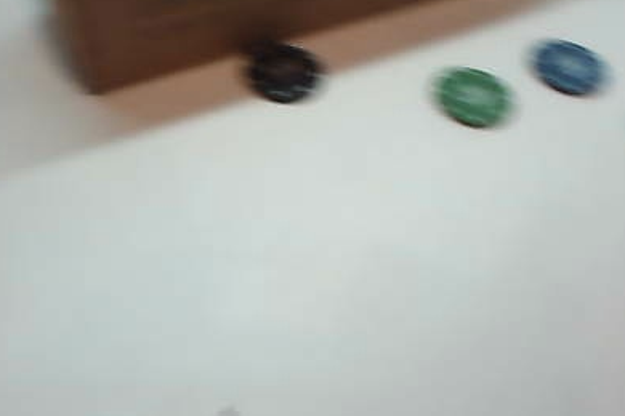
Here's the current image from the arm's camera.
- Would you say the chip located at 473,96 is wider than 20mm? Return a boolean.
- True
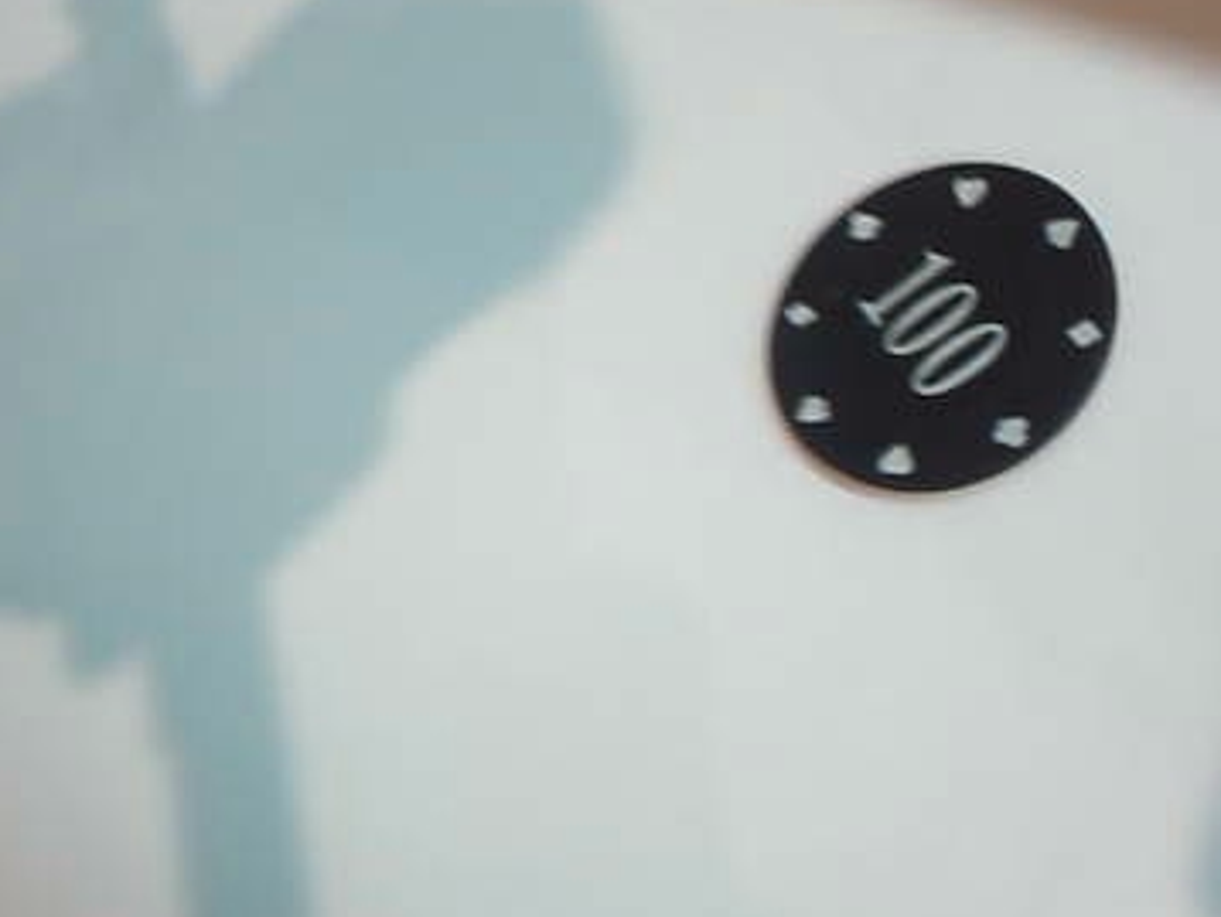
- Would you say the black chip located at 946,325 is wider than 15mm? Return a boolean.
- True
